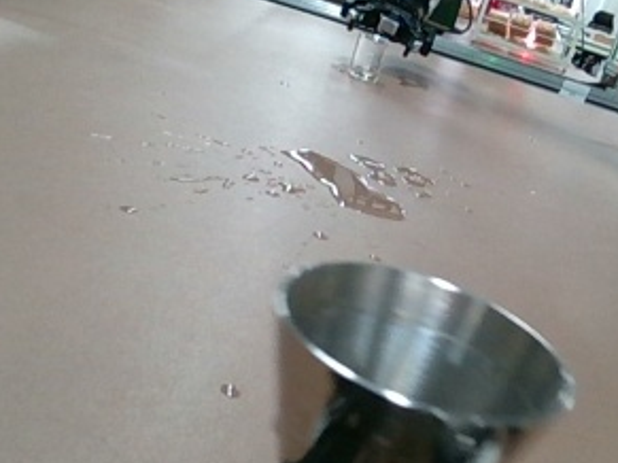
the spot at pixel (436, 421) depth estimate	105 millimeters
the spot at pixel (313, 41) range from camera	1398 millimeters
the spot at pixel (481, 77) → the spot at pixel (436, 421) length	1590 millimeters
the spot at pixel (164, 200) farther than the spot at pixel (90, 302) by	137 millimeters
